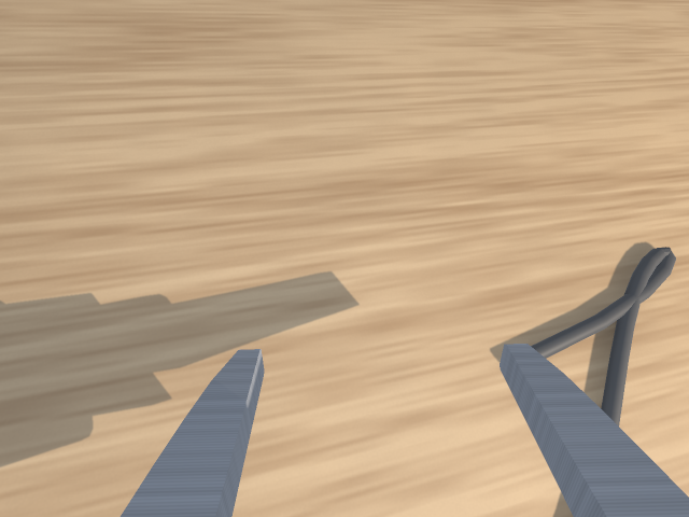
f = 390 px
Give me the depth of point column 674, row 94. Roughly 21.5 centimetres
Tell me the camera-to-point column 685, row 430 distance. Roughly 13.8 centimetres
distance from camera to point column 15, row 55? Roughly 15.3 centimetres
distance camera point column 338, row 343 Roughly 13.0 centimetres
